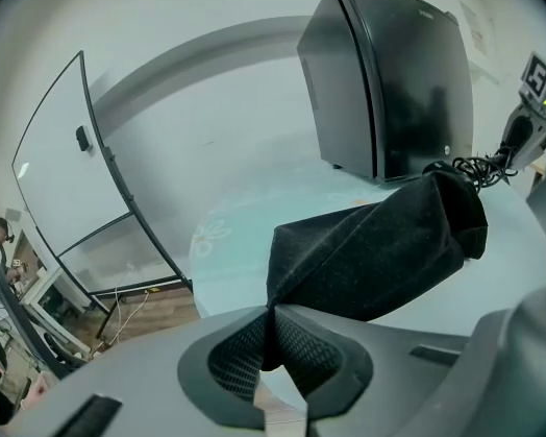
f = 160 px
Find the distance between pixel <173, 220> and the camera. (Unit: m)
0.927 m
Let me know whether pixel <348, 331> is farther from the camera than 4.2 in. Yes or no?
no
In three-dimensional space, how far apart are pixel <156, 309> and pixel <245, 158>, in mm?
1464 mm
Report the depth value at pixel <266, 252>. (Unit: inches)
9.9 in
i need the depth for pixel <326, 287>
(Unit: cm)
11.1 cm
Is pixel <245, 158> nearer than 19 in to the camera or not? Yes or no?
no
